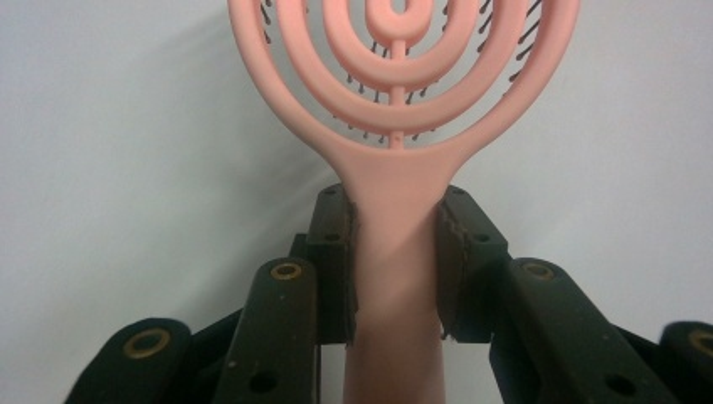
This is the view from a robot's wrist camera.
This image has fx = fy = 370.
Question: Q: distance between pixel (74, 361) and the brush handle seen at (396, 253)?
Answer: Roughly 12.9 centimetres

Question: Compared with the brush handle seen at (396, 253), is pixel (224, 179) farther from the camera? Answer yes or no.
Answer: Yes

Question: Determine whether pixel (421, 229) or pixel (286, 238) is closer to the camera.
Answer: Pixel (421, 229)

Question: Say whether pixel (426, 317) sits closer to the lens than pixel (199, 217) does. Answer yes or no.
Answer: Yes

